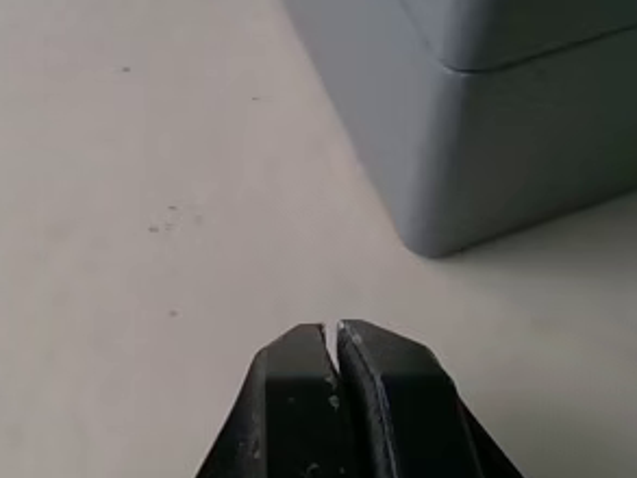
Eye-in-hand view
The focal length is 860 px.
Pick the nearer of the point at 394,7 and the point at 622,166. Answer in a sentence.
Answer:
Of the point at 394,7 and the point at 622,166, nearest the camera position is the point at 394,7.
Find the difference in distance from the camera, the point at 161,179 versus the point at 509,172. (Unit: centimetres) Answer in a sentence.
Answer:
The additional distance from the camera to the point at 161,179, beyond the point at 509,172, is 2.2 cm.
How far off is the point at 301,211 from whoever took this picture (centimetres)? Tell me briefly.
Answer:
The point at 301,211 sits 12.8 cm from the camera.
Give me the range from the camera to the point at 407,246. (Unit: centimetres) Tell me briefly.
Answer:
The point at 407,246 sits 12.4 cm from the camera.
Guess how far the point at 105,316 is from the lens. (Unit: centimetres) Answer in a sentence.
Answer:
In this image, the depth of the point at 105,316 is roughly 12.1 cm.
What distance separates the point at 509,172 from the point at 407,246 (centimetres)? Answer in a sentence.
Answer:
Between the point at 509,172 and the point at 407,246, the distance is 2.1 cm.
